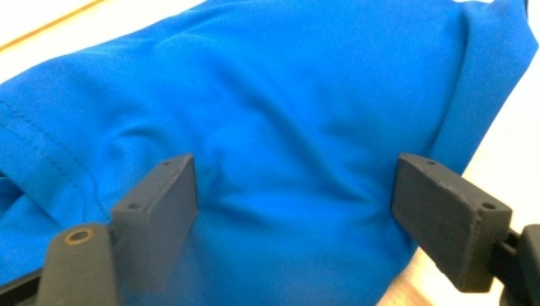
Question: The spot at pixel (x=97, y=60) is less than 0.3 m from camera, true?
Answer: yes

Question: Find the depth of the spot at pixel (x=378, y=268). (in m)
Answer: 0.082 m

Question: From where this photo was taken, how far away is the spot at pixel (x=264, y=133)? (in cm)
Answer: 9.9 cm

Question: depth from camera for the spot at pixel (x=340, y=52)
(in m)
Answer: 0.111 m

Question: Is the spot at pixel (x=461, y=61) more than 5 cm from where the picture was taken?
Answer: yes

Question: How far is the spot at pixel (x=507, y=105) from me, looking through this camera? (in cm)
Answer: 12.8 cm

